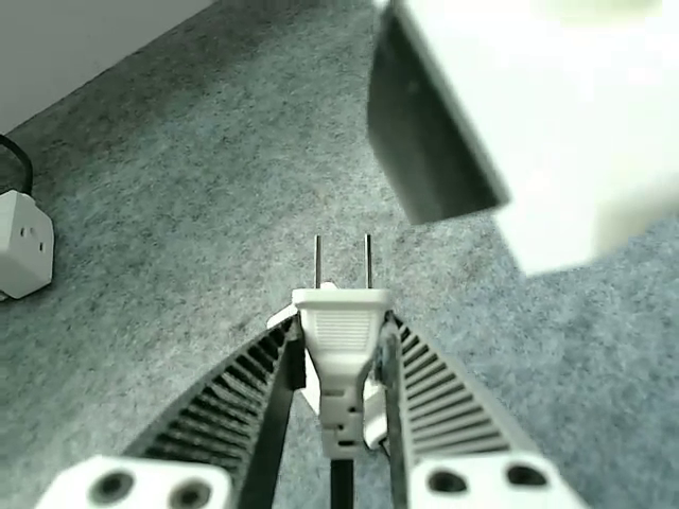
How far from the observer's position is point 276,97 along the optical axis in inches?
11.90

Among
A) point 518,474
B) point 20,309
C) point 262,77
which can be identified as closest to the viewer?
point 518,474

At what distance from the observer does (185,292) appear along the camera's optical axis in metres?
0.215

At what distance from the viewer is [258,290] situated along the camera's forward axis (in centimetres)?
20.7

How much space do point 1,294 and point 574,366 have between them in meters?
0.249

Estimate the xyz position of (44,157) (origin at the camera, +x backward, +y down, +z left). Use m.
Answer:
(-0.309, -0.063, 0.190)

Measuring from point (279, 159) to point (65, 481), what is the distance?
0.691 feet

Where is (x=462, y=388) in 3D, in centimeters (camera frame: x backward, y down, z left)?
(-9.5, 2.6, -2.4)

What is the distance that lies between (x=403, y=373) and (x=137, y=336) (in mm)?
143

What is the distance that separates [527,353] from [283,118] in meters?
0.193

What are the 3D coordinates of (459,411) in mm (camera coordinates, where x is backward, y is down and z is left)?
(-89, 29, -22)

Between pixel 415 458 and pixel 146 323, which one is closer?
pixel 415 458

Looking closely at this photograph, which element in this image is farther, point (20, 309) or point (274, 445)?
point (20, 309)

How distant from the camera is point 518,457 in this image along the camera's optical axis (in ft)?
0.250

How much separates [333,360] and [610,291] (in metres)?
0.119

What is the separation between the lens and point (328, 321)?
0.118 meters

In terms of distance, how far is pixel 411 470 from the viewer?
76 millimetres

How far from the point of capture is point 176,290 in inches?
8.53

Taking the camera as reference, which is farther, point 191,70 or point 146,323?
point 191,70

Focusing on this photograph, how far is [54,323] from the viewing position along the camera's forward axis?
0.716ft

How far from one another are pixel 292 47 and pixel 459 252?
21.8cm

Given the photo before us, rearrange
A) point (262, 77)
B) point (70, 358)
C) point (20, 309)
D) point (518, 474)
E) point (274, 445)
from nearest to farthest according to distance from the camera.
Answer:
point (518, 474) < point (274, 445) < point (70, 358) < point (20, 309) < point (262, 77)

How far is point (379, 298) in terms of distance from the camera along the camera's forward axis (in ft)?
0.383
